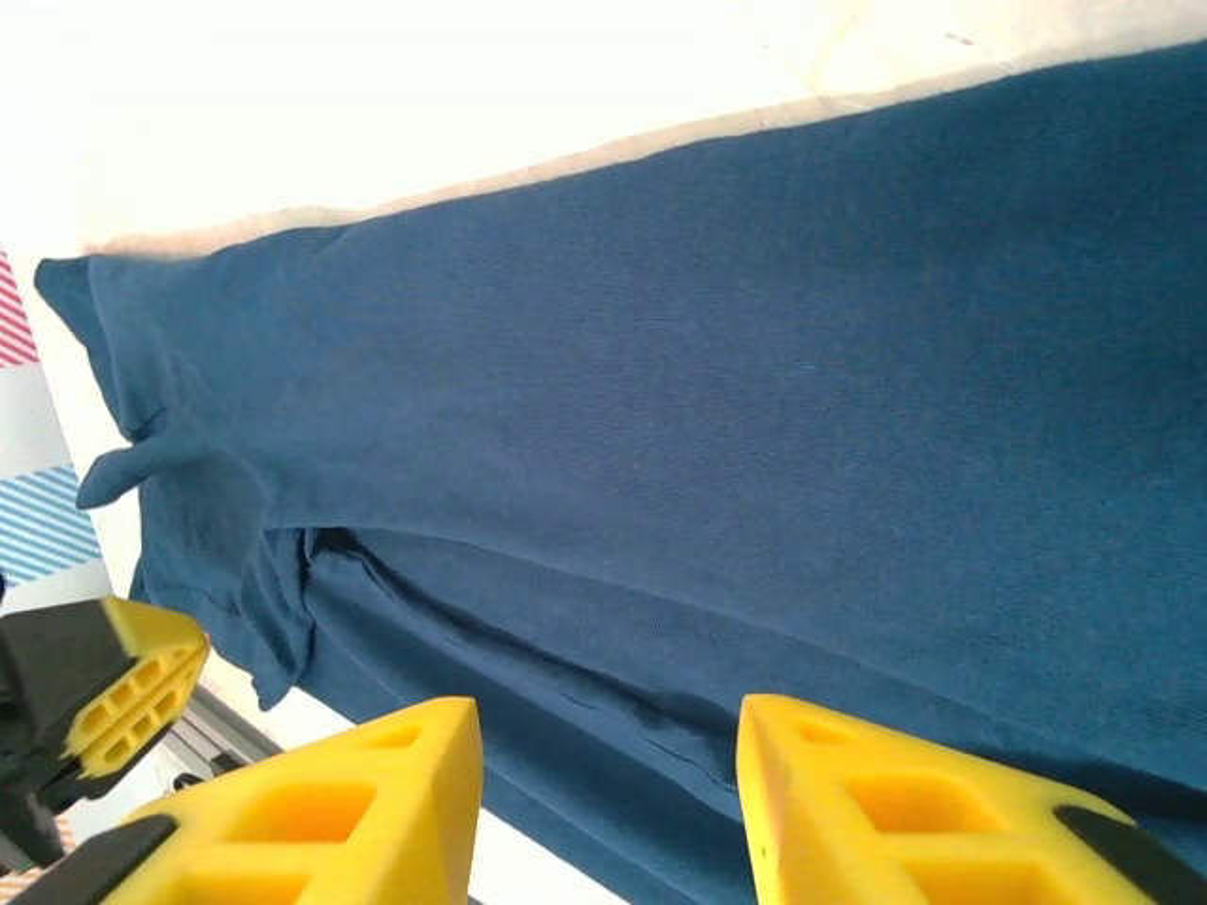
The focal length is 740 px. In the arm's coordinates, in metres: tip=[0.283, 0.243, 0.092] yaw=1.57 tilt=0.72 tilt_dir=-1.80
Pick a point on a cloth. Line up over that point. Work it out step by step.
Cloth: pixel (819, 413)
Going straight down, the gripper lands at: (861, 530)
Offset right in the image ≈ -0.010 m
Offset up in the image ≈ 0.023 m
Image right, in the arm's axes = (cos(yaw), sin(yaw)) = (cos(1.57), sin(1.57)) = (0.001, 1.000)
Image up, in the arm's axes = (-sin(yaw), cos(yaw)) = (-1.000, 0.001)
Move = offset right * image right + offset up * image up = -0.010 * (0.001, 1.000) + 0.023 * (-1.000, 0.001) = (-0.023, -0.010) m
Target = tip + move = (0.283, 0.243) + (-0.023, -0.010) = (0.260, 0.233) m
Distance to move = sqrt((-0.023)^2 + (-0.010)^2) = 0.025 m
Lined up to begin with (within 0.02 m)? 0.025 >= 0.02, so no
